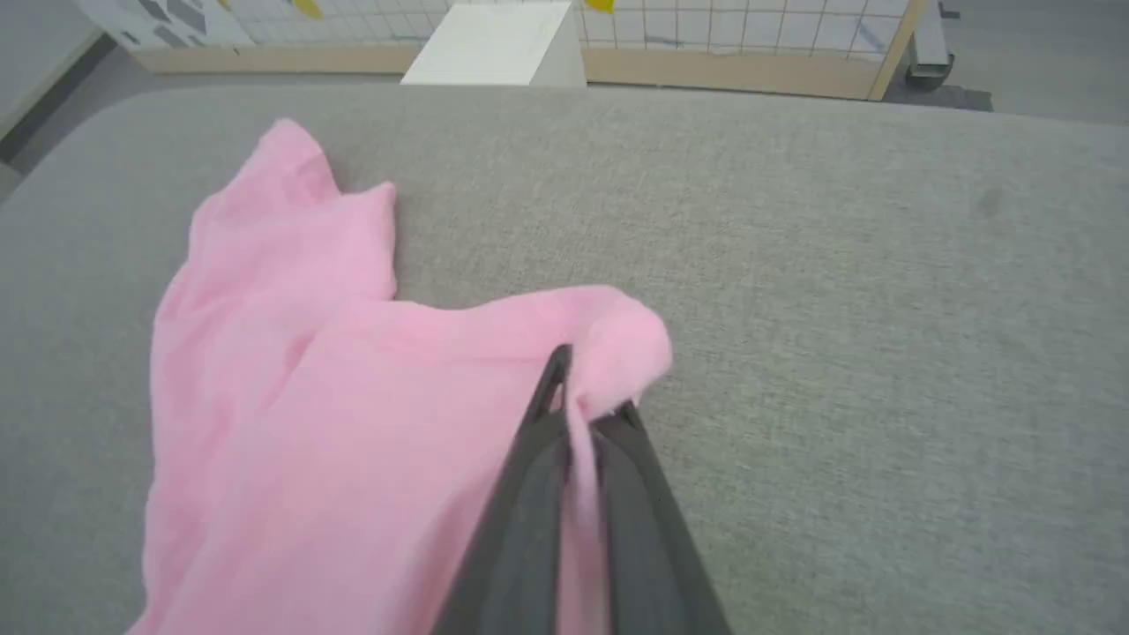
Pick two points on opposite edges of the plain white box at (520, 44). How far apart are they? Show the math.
True size ~ 25.2 cm
Opposite edges: (425, 44), (579, 44)
Apparent size = 579 - 425 = 154 px
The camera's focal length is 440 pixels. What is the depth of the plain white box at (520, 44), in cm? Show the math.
Depth = focal length * true size / apparent size = 440 * 25.2 / 154 = 72.0 cm
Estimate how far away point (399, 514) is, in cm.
12.7
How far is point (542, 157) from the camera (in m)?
0.227
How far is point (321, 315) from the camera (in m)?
0.176
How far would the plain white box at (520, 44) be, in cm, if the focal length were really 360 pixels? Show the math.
Depth = focal length * true size / apparent size = 360 * 25.2 / 154 = 58.9 cm
